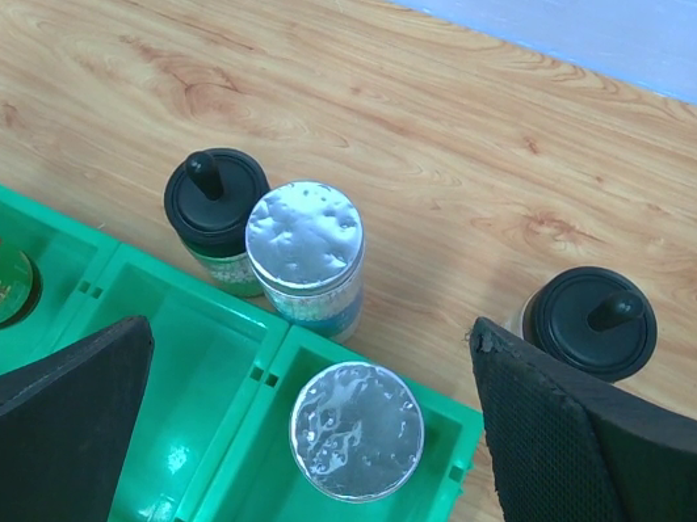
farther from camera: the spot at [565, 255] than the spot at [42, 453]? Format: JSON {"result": true}
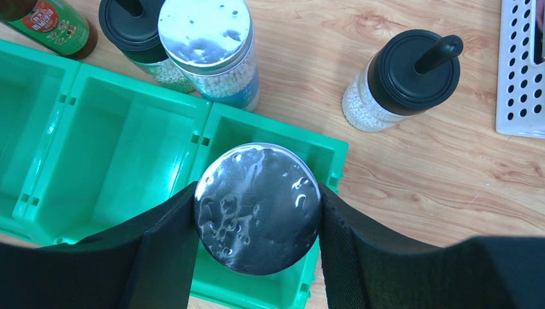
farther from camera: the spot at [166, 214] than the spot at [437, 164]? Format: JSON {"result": false}
